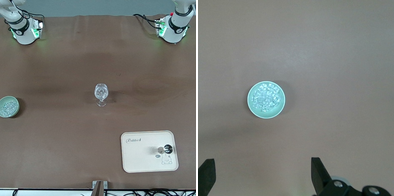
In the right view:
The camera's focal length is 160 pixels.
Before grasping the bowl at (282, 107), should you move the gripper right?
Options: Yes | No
Yes
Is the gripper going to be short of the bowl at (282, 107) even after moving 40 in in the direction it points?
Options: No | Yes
No
